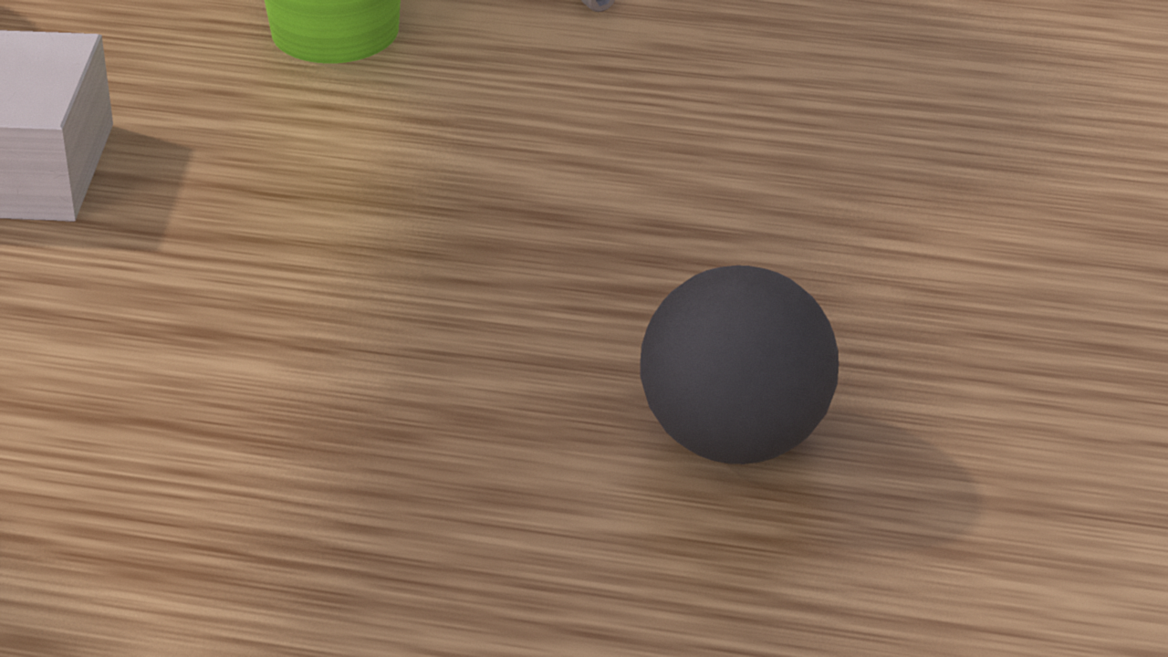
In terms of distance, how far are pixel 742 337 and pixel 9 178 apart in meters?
0.266

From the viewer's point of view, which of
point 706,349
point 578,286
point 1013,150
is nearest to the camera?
point 706,349

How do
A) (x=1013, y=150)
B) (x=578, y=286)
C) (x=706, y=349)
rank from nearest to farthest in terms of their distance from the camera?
(x=706, y=349) < (x=578, y=286) < (x=1013, y=150)

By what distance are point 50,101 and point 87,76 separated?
22 millimetres

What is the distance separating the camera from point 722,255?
2.888 ft

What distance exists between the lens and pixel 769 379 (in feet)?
2.498

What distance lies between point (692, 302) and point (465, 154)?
178 millimetres

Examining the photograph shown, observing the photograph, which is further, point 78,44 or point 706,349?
point 78,44

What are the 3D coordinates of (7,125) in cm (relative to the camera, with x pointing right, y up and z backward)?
(-18.3, 6.4, -87.6)

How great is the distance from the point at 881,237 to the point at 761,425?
0.141m

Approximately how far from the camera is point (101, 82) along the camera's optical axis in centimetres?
92.4

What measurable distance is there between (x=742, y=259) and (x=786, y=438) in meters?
0.117

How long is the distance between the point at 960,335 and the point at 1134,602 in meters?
0.125

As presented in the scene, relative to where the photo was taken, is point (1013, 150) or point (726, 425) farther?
point (1013, 150)

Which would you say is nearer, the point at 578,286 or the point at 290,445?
the point at 290,445

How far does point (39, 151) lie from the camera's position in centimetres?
88.1

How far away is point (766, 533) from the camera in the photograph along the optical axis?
77.4cm

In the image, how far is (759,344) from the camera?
2.497ft

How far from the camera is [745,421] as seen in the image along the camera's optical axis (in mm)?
765

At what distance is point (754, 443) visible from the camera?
30.35 inches

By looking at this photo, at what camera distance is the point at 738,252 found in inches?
34.70

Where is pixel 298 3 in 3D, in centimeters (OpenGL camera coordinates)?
(-9.9, 11.3, -95.9)

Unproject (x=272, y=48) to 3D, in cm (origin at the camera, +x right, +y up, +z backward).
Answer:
(-11.1, 9.9, -98.2)
